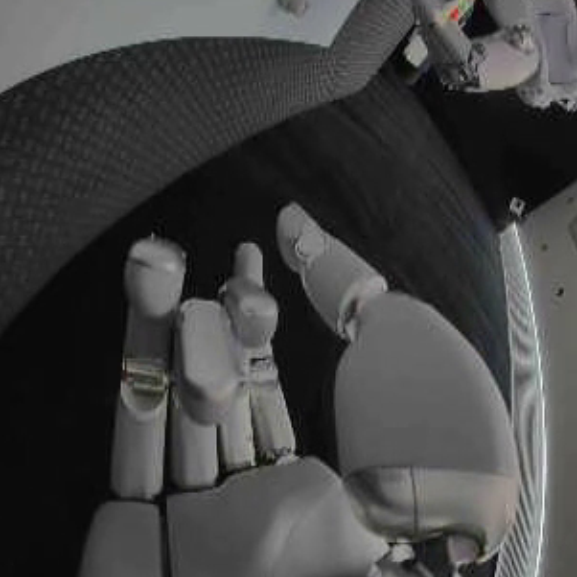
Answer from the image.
> Looking at this photo, what's the depth of the surface at (415, 156), in cm? Roughly is fine. Spell it out.
One hundred fifty centimetres.
> the depth at the surface at (485, 190), in cm? Roughly is fine. Spell it out.
Two hundred four centimetres.
> depth of the surface at (138, 106)
Use cm. Roughly is fine. Spell it out.
Fourteen centimetres.
> Does the surface at (405, 177) lie farther from the camera than the surface at (499, 150)? (yes/no)
No.
> Compute the norm of the vector from the surface at (485, 190) to the surface at (499, 150). Use cm. Roughly is fine. Spell it out.
Thirty-six centimetres.
> the camera and the surface at (449, 173) more than 300 centimetres apart? (yes/no)
No.
